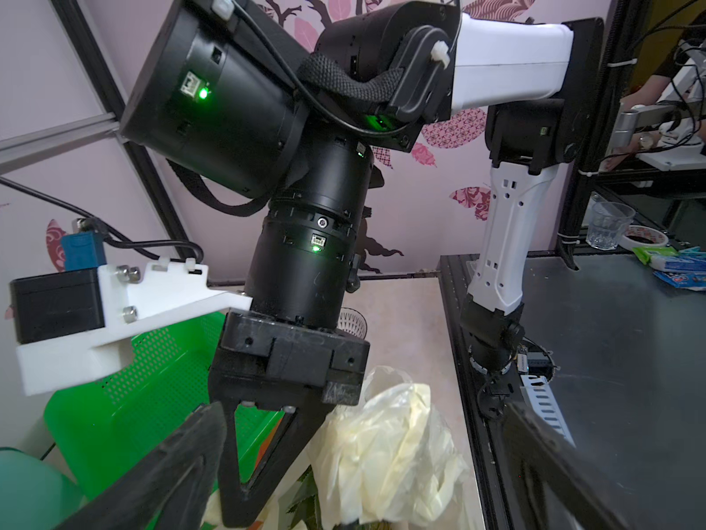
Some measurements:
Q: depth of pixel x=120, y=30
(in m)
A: ~0.601 metres
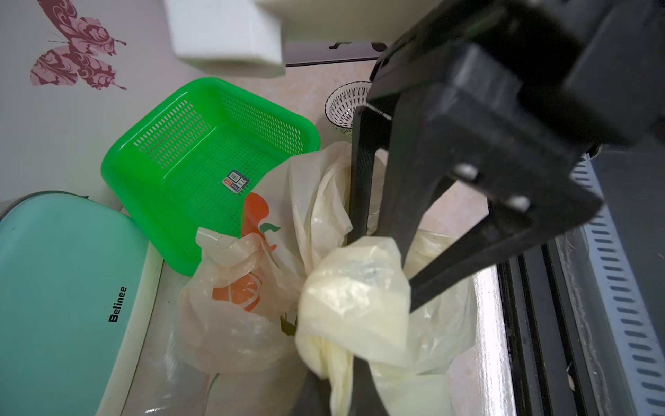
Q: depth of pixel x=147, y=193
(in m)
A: ~0.421 metres
